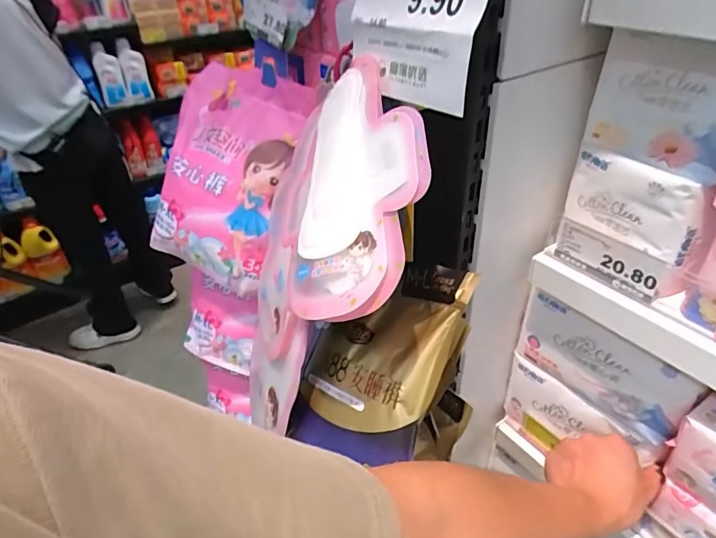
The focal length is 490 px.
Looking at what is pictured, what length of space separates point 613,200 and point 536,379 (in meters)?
0.229

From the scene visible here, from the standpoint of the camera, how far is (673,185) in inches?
13.77

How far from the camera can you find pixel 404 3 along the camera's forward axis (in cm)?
33.9

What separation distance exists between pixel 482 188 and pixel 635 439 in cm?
28.9

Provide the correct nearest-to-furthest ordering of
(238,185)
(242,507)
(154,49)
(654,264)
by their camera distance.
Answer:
(242,507)
(654,264)
(238,185)
(154,49)

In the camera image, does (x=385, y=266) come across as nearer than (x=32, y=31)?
Yes

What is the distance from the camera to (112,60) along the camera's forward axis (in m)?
1.587

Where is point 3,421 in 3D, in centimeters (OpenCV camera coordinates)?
(-9.3, 4.0, 12.9)

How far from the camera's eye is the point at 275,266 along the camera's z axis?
0.519 metres

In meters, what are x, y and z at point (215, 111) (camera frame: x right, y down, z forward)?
(-0.173, -0.190, 0.595)

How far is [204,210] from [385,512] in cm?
42.0

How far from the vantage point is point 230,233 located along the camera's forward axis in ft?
1.878

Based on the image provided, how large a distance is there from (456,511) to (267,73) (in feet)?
1.497

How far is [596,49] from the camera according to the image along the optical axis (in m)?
0.369

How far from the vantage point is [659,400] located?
433 mm

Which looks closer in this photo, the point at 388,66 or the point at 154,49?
the point at 388,66

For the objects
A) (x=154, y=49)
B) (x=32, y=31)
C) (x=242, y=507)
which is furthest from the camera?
(x=154, y=49)

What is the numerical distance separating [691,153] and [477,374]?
332mm

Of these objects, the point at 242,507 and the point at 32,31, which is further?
the point at 32,31

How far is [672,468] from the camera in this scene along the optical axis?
43.1cm

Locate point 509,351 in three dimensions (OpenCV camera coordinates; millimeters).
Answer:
(171, 92, 554)

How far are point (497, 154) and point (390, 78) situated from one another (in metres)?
0.103

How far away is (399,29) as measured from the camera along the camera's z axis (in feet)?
1.137
